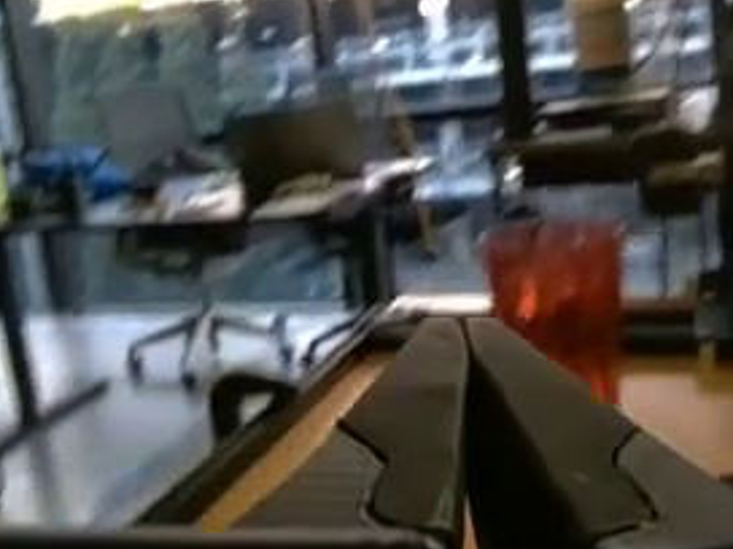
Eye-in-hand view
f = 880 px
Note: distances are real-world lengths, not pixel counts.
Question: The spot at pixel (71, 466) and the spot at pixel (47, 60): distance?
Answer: Just about 226.5 cm.

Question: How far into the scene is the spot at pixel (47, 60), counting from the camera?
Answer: 423.4 cm or so.

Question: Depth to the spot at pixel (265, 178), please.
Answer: It's roughly 264.7 cm from the lens.

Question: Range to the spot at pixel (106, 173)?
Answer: That's 297.2 cm.

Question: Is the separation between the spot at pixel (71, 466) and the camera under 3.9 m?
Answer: yes

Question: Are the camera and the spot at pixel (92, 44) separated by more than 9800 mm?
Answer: no

